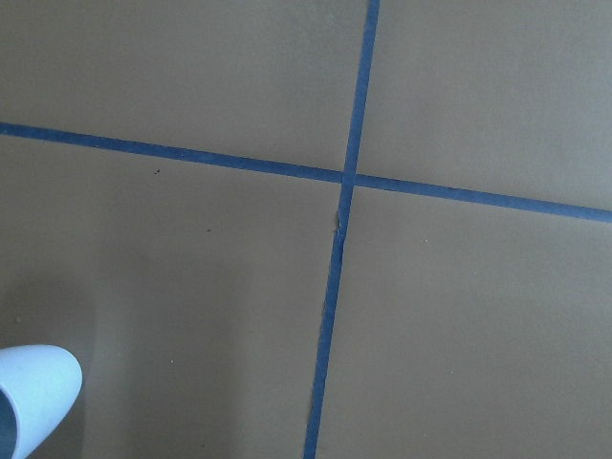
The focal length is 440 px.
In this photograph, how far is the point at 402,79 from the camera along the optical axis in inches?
14.85

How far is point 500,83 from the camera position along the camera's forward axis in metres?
0.380

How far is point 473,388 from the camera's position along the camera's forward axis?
0.373 m

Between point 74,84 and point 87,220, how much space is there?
114 mm

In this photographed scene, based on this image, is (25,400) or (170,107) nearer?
(25,400)

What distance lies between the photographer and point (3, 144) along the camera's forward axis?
0.364 metres

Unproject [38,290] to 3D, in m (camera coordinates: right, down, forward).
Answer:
(-0.220, 0.051, 0.362)

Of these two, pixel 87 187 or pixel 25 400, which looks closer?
pixel 25 400

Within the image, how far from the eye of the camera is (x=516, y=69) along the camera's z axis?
381 millimetres

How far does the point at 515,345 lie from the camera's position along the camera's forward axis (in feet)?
1.232

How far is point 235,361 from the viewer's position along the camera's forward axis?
36.6 cm

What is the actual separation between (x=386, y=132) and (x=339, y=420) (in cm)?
24.5

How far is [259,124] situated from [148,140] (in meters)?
0.093

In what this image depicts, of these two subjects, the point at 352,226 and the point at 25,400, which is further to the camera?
the point at 352,226

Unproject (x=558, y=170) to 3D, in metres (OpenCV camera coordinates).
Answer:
(0.217, -0.049, 0.380)

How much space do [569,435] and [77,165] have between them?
1.551 feet

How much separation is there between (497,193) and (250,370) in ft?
0.843

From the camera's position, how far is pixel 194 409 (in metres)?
0.364

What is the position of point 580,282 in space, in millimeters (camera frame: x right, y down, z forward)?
(235, 47, 379)

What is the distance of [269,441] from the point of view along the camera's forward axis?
1.199 feet
